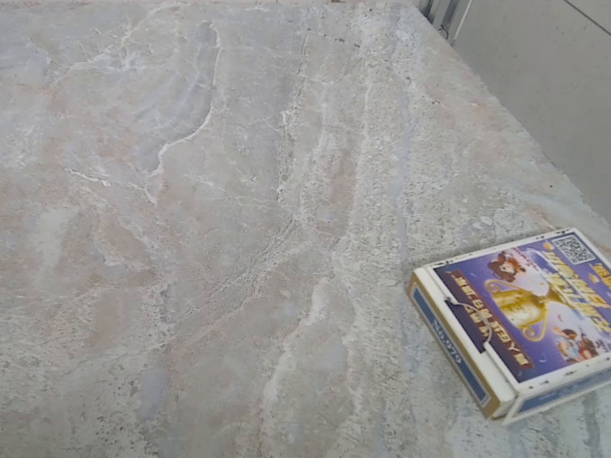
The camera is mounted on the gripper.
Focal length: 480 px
### Is it the playing-card box at <541, 324> or point <474, 127> that's farther from the camera?
Point <474, 127>.

### Find the real distance, not the image one, between the playing-card box at <541, 324> and point <15, 391>.
About 206mm.

### Point <583, 401> — depth?
About 210mm.

### How far off is point <608, 329> from whoever took this picture?
About 215mm.

### Q: distance between point <371, 257> and point <70, 251>?
About 142mm.

### Let me know the depth of point <70, 251>.
About 206mm.

### Distance of point <371, 257> from the lens?
About 237mm.

